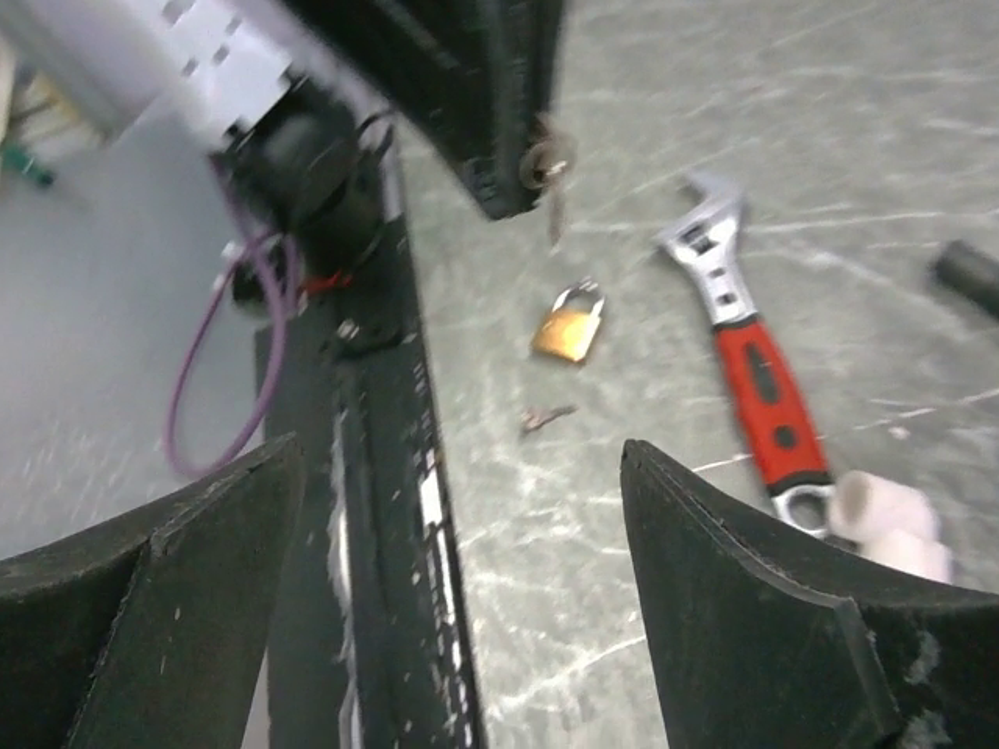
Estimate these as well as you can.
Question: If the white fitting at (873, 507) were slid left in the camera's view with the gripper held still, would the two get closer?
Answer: Yes

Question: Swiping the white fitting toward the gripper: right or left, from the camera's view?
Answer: Left

